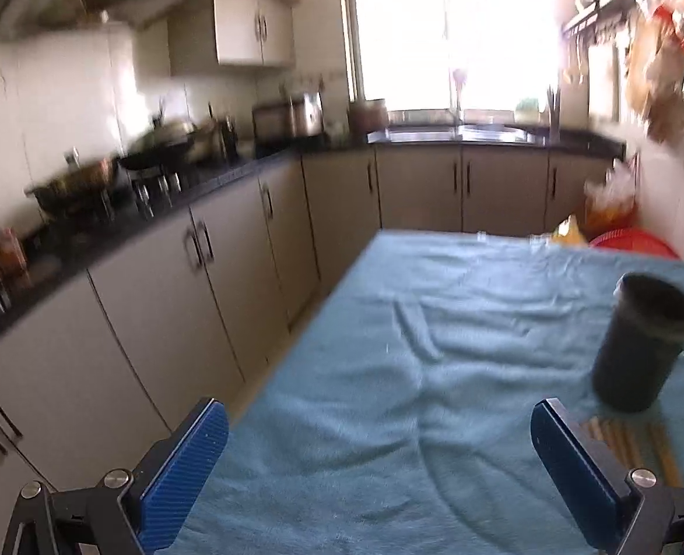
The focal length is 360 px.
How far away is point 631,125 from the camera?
969 mm

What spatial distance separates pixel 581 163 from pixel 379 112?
3.428 ft

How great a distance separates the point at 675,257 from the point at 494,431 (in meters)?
0.878

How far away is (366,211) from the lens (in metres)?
1.635

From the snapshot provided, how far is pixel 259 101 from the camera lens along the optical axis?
82.47 inches

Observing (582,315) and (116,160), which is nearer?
(582,315)

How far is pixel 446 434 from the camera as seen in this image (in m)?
0.253

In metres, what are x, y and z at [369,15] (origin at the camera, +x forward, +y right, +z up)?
(1.730, 0.118, 1.581)

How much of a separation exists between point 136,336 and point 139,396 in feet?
0.535

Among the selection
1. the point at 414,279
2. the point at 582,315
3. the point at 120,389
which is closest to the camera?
the point at 582,315

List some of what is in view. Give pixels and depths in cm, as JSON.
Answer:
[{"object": "dark holder", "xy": [640, 346], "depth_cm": 20.0}]

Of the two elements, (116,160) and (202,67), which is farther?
(202,67)

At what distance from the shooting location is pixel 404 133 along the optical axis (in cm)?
166.3

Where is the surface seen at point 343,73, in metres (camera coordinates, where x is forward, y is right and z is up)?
(1.867, -0.021, 1.199)

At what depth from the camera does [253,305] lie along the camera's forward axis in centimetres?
136.1

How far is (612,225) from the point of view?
1029mm

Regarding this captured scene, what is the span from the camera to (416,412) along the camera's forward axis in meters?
0.278

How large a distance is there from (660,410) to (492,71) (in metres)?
2.000
